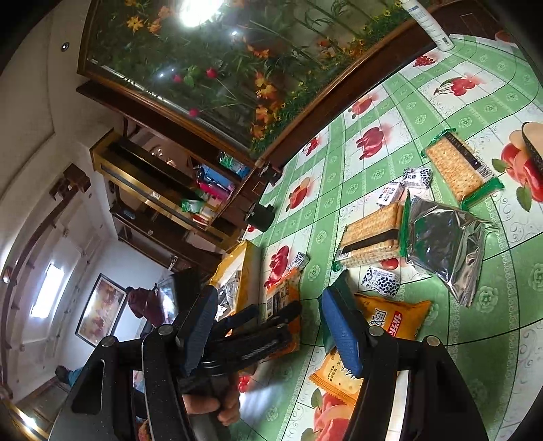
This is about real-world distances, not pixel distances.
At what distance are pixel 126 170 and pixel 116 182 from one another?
36.0cm

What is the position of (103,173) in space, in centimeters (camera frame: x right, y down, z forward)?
(-214.8, -78.3, 199.9)

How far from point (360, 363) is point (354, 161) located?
342 millimetres

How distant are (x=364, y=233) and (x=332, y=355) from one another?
11.9 centimetres

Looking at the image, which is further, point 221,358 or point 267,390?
point 267,390

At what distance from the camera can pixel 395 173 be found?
0.225 metres

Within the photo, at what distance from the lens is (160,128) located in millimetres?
1452

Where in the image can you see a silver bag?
(447, 244)

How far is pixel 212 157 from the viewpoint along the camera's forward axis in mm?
1648

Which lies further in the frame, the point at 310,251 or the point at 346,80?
the point at 346,80

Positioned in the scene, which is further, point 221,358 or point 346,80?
point 346,80

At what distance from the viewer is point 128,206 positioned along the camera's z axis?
133.67 inches

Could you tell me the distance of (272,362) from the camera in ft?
0.785

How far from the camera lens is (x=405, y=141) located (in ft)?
0.748

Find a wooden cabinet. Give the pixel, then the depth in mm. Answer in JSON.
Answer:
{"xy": [203, 129], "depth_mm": 1405}

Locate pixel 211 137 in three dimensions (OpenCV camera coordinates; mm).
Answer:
(-429, -738, 1428)

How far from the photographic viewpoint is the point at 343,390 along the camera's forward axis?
0.125 m

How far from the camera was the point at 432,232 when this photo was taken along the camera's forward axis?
128mm

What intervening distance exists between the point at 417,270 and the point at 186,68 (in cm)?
160.4
